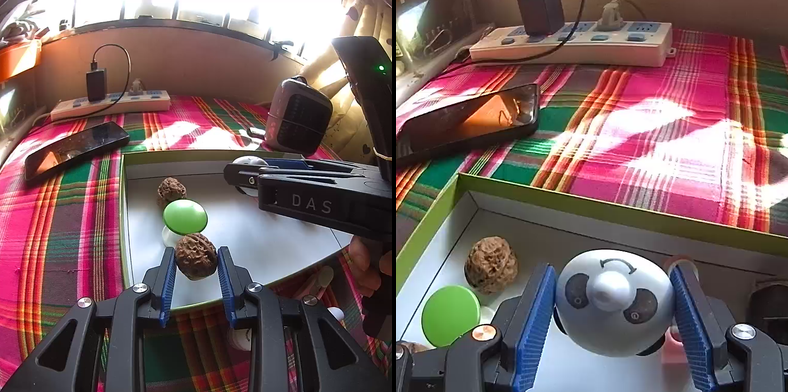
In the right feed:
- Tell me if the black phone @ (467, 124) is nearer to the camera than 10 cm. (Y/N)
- N.
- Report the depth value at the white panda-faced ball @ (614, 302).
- 10.1 cm.
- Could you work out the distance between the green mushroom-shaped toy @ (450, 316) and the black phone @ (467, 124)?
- 18.9 cm.
